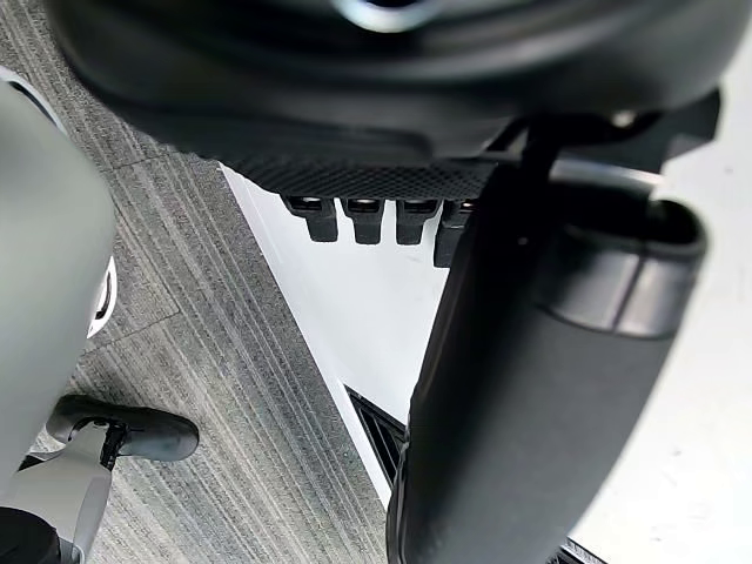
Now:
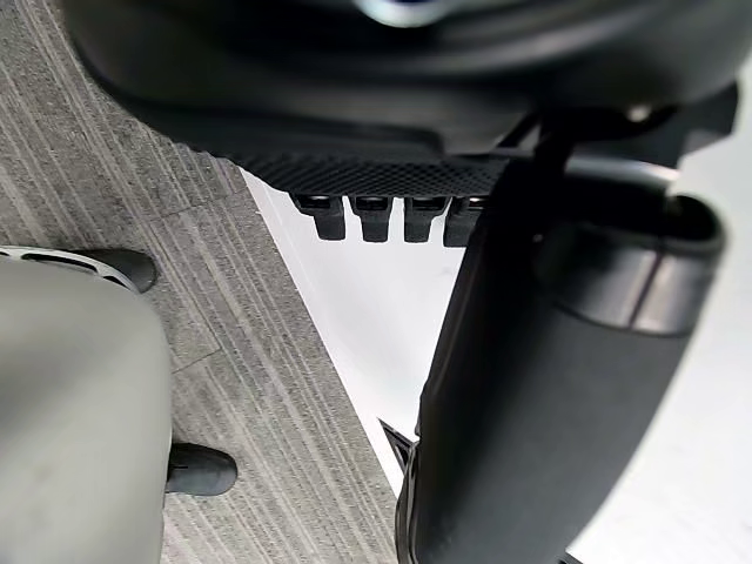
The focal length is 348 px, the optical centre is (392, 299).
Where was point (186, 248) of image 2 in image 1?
[140, 203]
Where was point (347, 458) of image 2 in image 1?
[314, 427]
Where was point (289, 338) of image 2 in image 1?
[254, 304]
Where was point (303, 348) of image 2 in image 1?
[269, 314]
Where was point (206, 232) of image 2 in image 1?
[162, 187]
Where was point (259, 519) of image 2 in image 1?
[222, 486]
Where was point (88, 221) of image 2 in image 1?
hidden
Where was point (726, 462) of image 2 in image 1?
hidden
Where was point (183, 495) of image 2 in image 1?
[141, 459]
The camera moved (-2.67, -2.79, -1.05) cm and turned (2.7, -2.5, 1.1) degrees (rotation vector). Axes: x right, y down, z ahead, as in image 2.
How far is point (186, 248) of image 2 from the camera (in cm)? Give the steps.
In image 1: (140, 203)
Lens distortion: small
Without the rotation = (140, 203) rotated by (-2.7, 2.5, -1.1) degrees = (164, 227)
Parallax in x = 164 − 186 = -22 px
Pixels from centre = 164 − 392 = -228 px
Depth = (focal length × move right − pixels from centre × move ahead) / parallax = (348 × (-2.67) − (-228) × (-1.05)) / (-22) = (-929.16 − 239.4) / (-22) = -1168.56 / (-22) = 53.1 cm
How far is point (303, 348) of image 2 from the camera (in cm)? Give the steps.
In image 1: (269, 314)
Lens distortion: small
Without the rotation = (269, 314) rotated by (-2.7, 2.5, -1.1) degrees = (286, 332)
Parallax in x = 286 − 303 = -17 px
Pixels from centre = 286 − 392 = -106 px
Depth = (focal length × move right − pixels from centre × move ahead) / parallax = (348 × (-2.67) − (-106) × (-1.05)) / (-17) = (-929.16 − 111.3) / (-17) = -1040.46 / (-17) = 61.2 cm
